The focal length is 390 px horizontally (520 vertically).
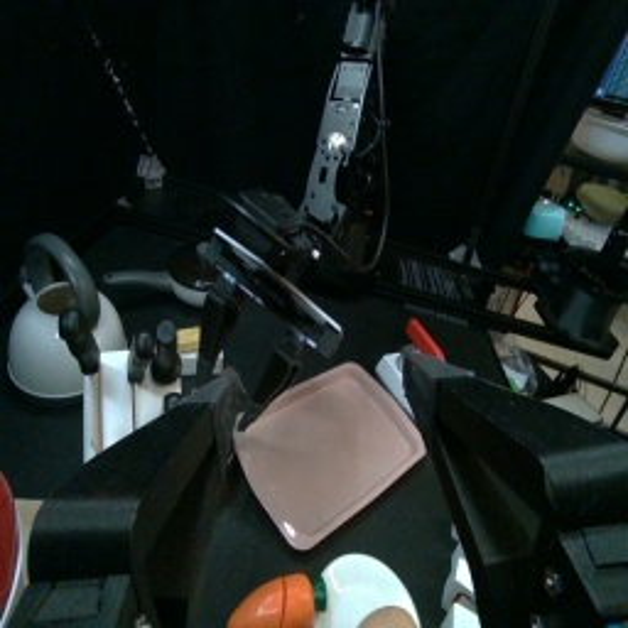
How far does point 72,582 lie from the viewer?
68mm

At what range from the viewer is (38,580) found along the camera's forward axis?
68 mm

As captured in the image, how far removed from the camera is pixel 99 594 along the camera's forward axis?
0.068 meters

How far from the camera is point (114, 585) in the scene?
0.068m

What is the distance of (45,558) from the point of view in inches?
2.68

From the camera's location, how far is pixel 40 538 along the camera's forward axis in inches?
2.70

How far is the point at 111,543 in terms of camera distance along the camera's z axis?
0.225 ft

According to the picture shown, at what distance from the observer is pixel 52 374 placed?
0.491 m
